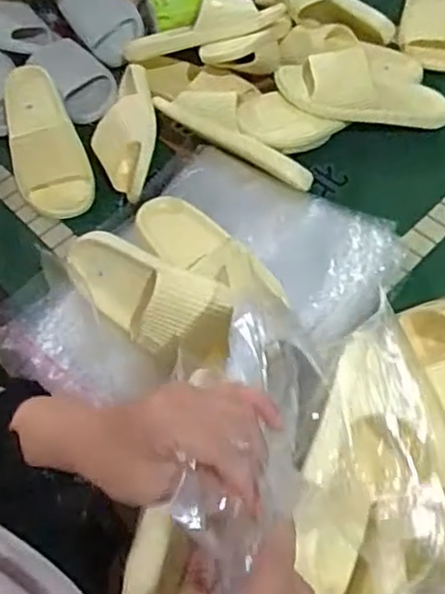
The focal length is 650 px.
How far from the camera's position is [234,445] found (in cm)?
36.5

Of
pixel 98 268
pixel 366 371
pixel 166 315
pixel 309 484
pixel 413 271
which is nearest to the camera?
pixel 309 484

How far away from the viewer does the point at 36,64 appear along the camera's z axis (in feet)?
2.94

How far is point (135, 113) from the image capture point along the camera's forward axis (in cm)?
83.8

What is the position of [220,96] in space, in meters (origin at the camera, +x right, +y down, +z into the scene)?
(-0.002, -0.264, 0.839)

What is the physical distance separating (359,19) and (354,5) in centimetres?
2.5

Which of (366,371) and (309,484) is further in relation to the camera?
(366,371)

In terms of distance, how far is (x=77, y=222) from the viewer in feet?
2.81

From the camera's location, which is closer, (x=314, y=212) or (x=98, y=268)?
(x=98, y=268)

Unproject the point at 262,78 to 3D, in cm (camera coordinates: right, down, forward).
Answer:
(6.0, -33.1, 96.8)

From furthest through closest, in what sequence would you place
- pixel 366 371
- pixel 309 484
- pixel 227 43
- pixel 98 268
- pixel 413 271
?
pixel 227 43 → pixel 413 271 → pixel 98 268 → pixel 366 371 → pixel 309 484

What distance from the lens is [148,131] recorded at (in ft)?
2.75

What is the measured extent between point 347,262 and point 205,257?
17.3cm

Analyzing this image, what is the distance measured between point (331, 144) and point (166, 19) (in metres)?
0.33

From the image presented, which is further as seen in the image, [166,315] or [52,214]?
[52,214]

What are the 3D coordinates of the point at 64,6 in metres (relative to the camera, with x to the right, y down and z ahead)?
(-0.247, -0.454, 0.980)

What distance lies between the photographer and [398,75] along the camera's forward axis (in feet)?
3.19

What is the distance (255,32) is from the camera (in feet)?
3.05

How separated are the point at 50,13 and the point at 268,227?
21.56 inches

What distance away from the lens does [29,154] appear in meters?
0.85

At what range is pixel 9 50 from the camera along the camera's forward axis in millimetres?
931

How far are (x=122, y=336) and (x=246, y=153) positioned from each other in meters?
0.29

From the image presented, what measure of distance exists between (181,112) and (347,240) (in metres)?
0.27
